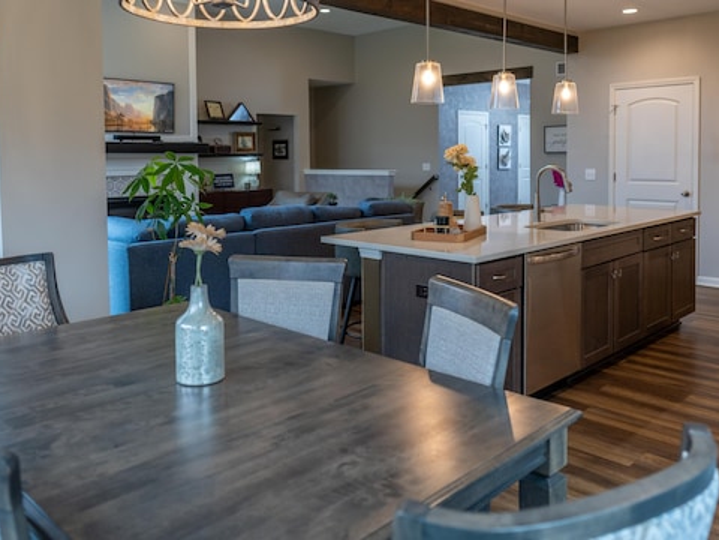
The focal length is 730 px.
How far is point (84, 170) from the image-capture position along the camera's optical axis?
3505mm

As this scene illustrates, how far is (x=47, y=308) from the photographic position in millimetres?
2630

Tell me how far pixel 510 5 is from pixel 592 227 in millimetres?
2887

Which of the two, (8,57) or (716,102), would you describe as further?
(716,102)

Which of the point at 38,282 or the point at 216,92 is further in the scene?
the point at 216,92

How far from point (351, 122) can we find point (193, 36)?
11.1 ft

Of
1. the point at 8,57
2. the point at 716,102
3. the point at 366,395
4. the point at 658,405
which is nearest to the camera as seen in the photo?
the point at 366,395

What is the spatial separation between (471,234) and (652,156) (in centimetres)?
457

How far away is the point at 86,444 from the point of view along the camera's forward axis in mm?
1406

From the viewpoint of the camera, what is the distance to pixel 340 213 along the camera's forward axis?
6.23m

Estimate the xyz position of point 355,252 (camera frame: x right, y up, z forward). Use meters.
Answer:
(-0.02, 0.11, 4.54)

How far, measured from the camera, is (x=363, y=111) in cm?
1166

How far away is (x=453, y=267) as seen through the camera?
3.39 m

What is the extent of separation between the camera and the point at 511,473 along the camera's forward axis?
138cm

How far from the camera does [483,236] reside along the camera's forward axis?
3966 mm

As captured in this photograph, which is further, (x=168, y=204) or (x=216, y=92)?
(x=216, y=92)

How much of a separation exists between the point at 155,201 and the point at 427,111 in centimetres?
679

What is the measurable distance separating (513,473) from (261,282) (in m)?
1.34

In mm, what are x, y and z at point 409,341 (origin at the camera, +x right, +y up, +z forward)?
(249, -353, 3610)

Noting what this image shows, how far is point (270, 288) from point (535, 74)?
301 inches

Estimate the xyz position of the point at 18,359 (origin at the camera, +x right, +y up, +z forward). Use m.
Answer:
(-0.93, -0.24, 2.01)

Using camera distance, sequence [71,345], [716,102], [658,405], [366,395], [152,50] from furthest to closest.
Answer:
[152,50] > [716,102] > [658,405] > [71,345] > [366,395]

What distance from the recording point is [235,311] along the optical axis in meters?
2.55
